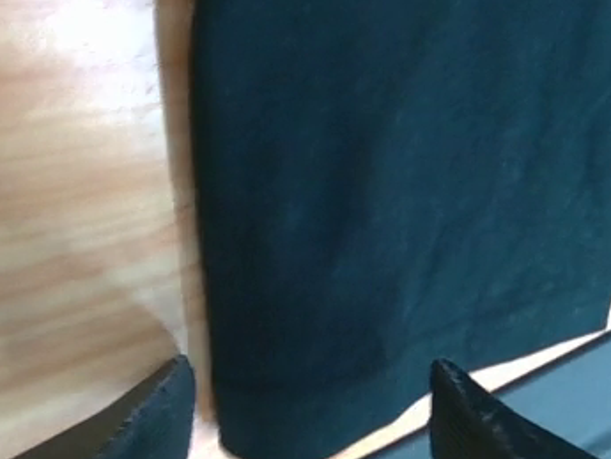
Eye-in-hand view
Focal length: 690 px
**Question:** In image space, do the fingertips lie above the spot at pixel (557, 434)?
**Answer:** yes

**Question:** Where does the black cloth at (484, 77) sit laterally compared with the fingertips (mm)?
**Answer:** 40 to the right

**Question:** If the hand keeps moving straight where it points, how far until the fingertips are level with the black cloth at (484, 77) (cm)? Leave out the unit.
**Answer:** 5.9

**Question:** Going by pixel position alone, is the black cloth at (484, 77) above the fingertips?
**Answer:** yes

